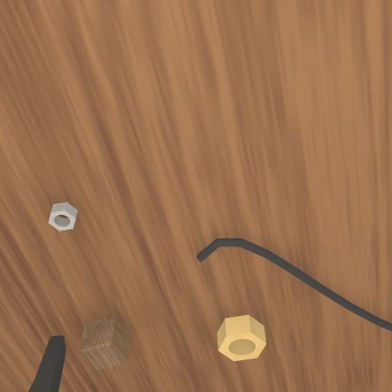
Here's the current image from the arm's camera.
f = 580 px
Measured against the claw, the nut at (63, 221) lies left.
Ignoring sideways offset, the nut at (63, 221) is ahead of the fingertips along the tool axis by 8.1 in.
